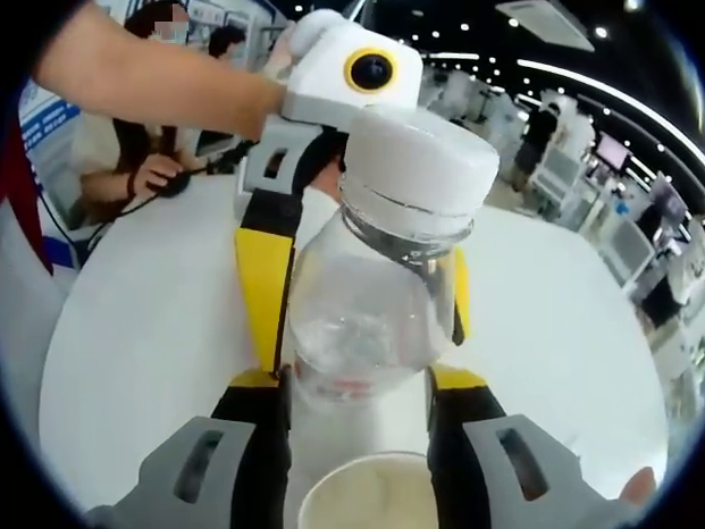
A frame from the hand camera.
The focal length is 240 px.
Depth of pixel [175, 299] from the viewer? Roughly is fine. 188 millimetres from the camera.
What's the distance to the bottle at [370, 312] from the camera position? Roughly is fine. The bottle at [370, 312] sits about 68 millimetres away.
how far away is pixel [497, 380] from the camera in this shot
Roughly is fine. Depth: 183 millimetres.
